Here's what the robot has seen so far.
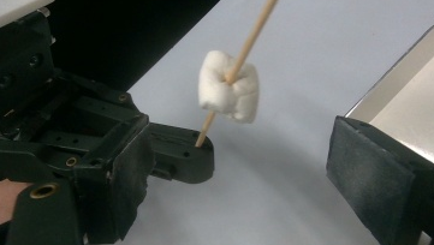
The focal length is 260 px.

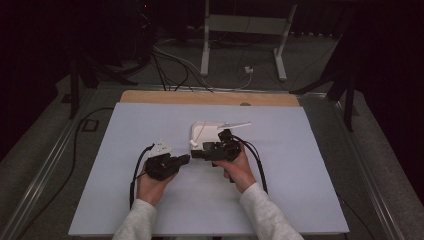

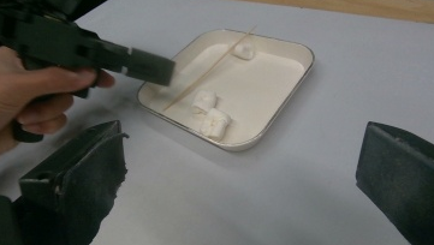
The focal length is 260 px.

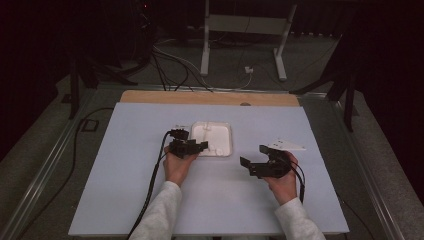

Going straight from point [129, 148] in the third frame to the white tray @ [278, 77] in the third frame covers 17 centimeters.
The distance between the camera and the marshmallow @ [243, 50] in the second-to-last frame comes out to 31 centimeters.
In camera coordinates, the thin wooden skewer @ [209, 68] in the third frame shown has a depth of 31 centimeters.
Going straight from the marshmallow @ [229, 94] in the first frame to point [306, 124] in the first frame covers 14 centimeters.
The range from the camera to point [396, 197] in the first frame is 7 centimeters.
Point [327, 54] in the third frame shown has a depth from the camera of 29 centimeters.
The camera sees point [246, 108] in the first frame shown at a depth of 10 centimeters.
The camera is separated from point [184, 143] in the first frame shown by 13 centimeters.
